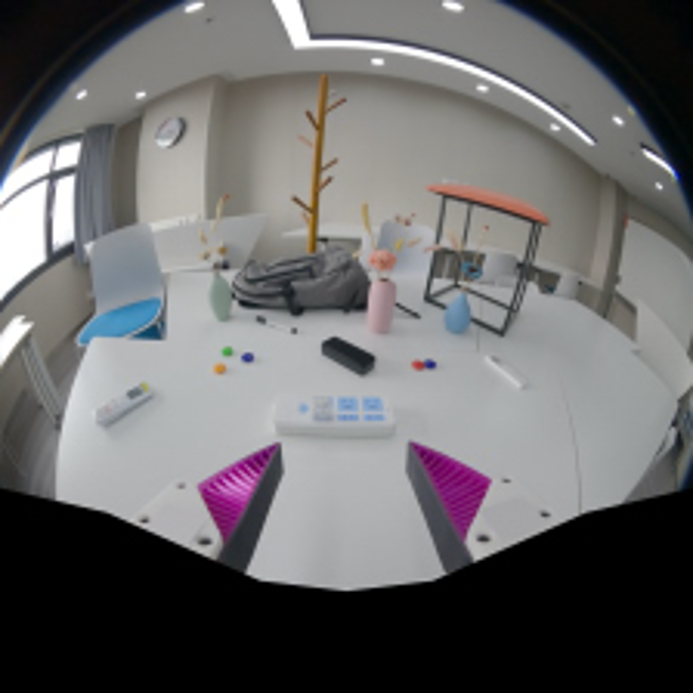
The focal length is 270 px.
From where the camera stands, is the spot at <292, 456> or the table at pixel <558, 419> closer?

The spot at <292, 456>.

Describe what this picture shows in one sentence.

A fisheye view from a gripper shows a white table in a bright room, holding a power strip, a black case, a grey backpack, three vases and other small items, with a coat rack and chairs behind.

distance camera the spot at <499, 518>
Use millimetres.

69 millimetres.

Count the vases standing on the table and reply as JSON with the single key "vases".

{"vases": 3}

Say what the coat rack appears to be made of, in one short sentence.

It appears to be made of wood.

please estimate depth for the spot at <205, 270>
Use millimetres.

1599 millimetres.

